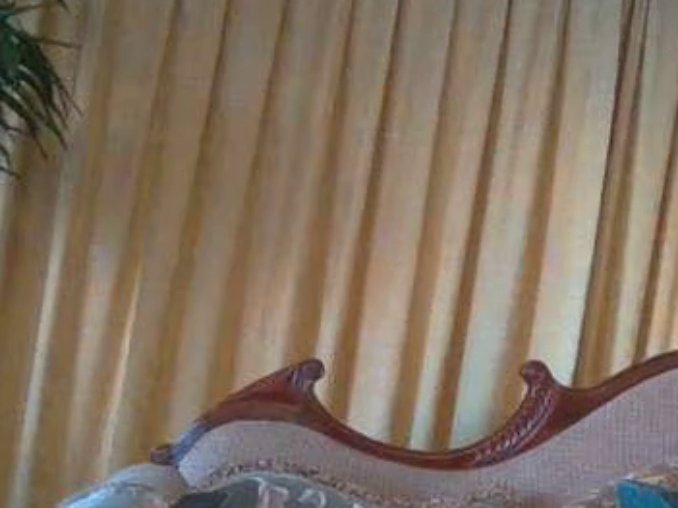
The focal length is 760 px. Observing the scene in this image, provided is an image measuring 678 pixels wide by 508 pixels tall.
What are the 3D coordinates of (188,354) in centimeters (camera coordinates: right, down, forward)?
(-47.1, 31.9, 242.0)

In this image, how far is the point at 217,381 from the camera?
241.0 cm

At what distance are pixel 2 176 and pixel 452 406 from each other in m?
1.56

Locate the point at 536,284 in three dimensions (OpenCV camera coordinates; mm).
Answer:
(639, 100, 2419)

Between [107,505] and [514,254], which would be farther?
[514,254]

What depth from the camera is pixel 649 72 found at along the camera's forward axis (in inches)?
98.23

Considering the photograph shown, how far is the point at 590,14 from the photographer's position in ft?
8.14

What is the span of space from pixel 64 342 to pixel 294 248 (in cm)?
77.0

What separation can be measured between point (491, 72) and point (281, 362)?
1149 millimetres

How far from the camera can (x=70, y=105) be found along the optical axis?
2453 mm

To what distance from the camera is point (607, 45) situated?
2466 mm

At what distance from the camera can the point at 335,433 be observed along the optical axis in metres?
1.84

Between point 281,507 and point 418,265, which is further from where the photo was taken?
point 418,265

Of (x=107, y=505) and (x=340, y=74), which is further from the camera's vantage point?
(x=340, y=74)

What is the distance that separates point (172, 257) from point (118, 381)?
1.392 feet

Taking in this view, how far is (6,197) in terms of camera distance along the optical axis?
2442 mm

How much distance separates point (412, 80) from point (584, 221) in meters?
0.71

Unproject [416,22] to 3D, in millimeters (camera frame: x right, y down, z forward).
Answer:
(252, -741, 2488)

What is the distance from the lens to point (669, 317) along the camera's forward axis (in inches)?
96.58

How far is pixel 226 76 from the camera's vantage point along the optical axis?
2.48 metres

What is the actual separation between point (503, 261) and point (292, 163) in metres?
0.74
